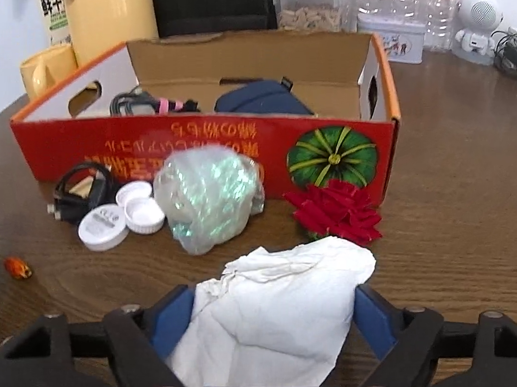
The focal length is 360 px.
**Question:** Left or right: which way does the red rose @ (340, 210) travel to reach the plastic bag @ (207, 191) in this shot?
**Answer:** left

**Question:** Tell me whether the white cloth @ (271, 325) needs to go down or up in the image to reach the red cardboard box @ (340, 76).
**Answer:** up

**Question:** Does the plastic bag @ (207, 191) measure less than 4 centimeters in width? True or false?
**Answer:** false

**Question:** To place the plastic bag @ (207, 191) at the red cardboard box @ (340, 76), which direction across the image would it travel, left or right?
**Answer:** right

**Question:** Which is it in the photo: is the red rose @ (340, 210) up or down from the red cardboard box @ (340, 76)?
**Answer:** down

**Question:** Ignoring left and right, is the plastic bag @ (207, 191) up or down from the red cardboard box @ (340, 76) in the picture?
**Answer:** down

